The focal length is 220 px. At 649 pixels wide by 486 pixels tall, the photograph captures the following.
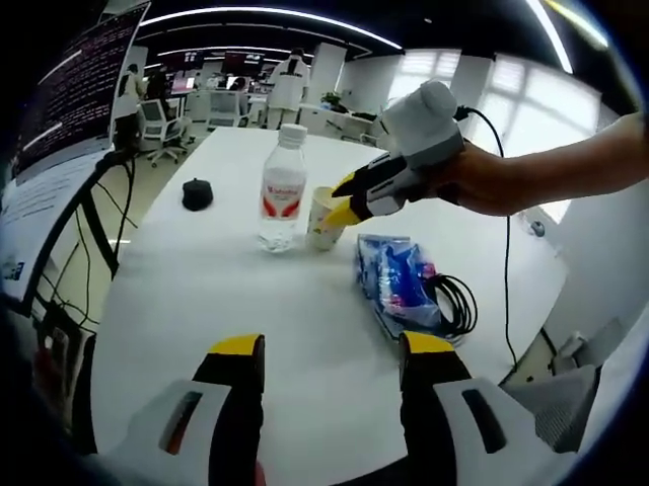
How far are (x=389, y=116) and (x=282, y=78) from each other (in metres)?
2.77

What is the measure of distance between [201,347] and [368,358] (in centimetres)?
18.4

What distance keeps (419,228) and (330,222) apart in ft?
1.04

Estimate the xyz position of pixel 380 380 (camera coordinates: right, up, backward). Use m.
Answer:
(0.054, -0.153, -0.197)

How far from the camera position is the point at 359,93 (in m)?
4.79

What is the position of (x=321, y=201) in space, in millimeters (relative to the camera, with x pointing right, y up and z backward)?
(-14, 59, -313)

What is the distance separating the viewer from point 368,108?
4.51 m

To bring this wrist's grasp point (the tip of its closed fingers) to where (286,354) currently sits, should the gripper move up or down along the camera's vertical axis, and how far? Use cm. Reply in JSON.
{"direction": "down", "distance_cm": 6.8}

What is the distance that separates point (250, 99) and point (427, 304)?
11.034ft

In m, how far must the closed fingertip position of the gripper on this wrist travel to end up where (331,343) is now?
0.12

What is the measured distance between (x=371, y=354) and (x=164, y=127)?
2846 millimetres

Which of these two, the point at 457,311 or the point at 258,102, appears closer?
the point at 457,311

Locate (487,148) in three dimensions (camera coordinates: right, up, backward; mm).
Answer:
(2098, 1264, -2122)

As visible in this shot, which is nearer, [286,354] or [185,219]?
[286,354]

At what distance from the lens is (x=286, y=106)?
7.583 feet

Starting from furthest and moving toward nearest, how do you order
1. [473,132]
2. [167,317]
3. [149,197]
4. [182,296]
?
[473,132], [149,197], [182,296], [167,317]

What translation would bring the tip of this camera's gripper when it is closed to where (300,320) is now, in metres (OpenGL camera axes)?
(-0.034, -0.041, -0.112)

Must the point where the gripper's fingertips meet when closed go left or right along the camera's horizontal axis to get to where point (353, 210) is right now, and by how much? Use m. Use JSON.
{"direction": "right", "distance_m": 0.027}

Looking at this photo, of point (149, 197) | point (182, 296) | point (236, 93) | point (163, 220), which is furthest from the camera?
point (236, 93)

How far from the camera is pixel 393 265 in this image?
12.48 inches

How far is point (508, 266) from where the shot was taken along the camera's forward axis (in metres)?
0.49

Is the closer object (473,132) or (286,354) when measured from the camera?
(286,354)

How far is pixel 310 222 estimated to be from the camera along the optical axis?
32.1 centimetres

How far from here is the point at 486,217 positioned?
0.80 metres

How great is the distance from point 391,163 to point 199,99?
152.27 inches

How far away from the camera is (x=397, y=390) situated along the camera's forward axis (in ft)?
0.62

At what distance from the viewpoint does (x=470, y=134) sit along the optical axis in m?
2.33
